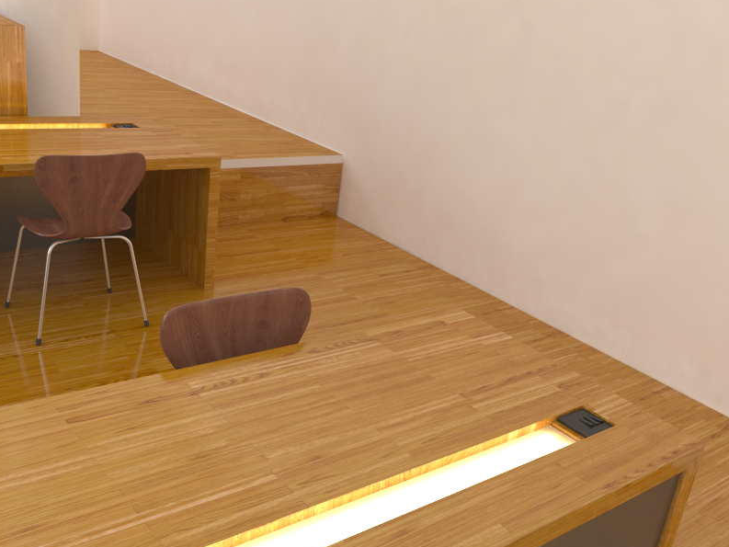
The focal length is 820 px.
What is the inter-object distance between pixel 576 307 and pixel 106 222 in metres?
2.03

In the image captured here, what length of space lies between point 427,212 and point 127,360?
1.93m

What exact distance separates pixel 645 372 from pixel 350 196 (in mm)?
2133

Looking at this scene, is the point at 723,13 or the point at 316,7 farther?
the point at 316,7

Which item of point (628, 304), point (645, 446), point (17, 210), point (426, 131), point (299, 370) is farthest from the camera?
point (426, 131)

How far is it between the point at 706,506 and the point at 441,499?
1526 mm

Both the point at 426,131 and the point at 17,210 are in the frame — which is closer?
the point at 17,210

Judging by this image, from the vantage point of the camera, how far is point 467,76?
4011 millimetres

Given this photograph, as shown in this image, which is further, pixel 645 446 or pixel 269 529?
pixel 645 446

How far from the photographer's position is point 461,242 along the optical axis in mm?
4186

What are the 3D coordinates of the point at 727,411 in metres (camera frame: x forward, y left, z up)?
(3.13, -1.43, -0.54)

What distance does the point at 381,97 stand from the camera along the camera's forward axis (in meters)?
4.54

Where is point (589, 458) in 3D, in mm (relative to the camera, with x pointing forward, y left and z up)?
(1576, -444, -364)

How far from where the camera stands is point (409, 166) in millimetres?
4429

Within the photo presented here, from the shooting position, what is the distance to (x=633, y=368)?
345cm

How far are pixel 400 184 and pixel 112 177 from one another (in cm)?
190

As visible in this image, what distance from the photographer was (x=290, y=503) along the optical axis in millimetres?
1338

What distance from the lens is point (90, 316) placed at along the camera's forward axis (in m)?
3.28

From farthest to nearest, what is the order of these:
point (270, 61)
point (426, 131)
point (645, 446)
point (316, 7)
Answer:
point (270, 61)
point (316, 7)
point (426, 131)
point (645, 446)

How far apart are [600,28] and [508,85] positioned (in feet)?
1.79

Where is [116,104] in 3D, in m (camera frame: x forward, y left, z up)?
(5.36, 1.59, 1.08)

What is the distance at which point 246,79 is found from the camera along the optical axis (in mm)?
5607

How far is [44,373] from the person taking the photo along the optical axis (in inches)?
111
